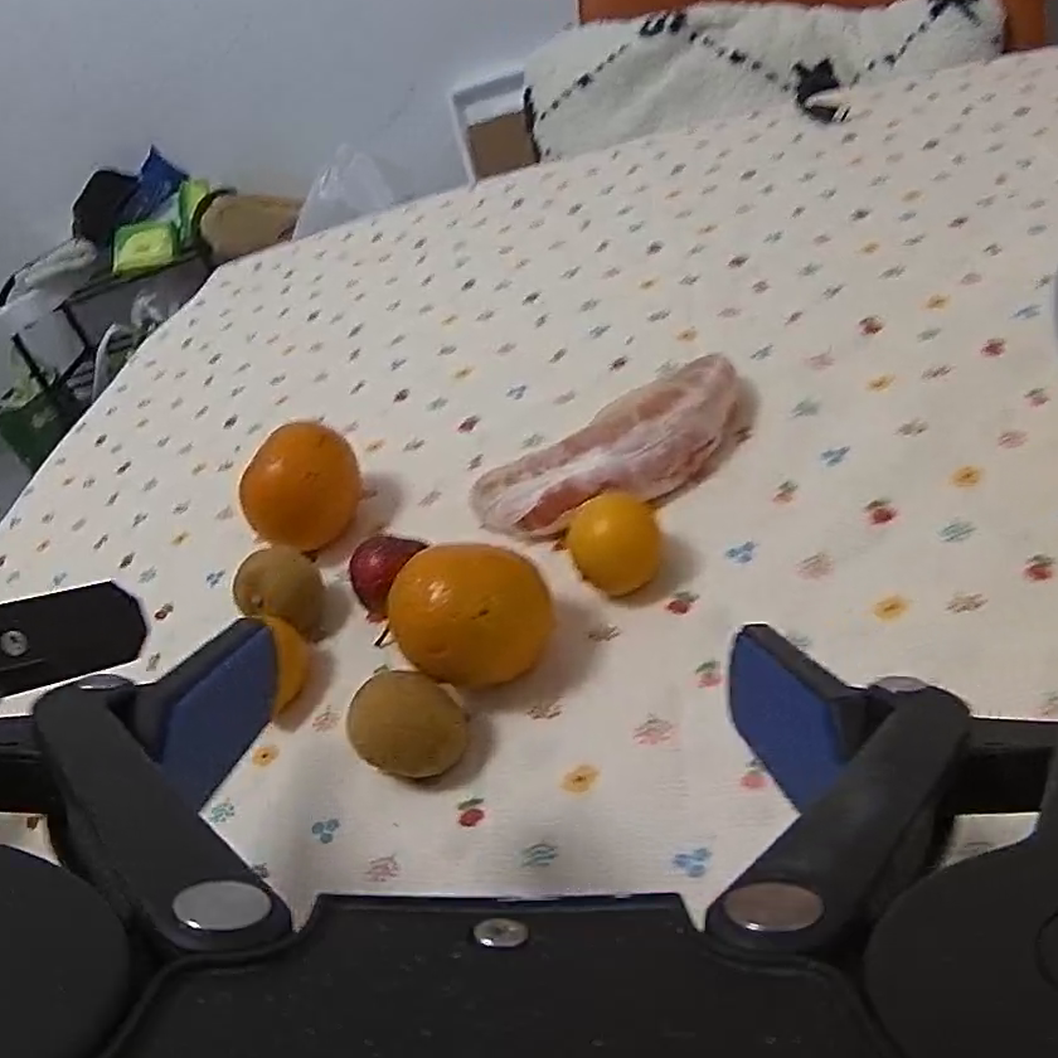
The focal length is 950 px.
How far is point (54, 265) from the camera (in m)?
1.831
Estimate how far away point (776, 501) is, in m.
0.241
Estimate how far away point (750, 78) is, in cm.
77.1
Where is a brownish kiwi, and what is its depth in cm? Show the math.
Pixel: (273, 581)
Opposite edges: (237, 570), (323, 602)
Apparent size = sqrt((323 - 237)**2 + (602 - 570)**2) = 92 px
Actual size ~ 2.6 cm
Depth = focal length * actual size / apparent size = 950 * 2.6 / 92 = 26.8 cm
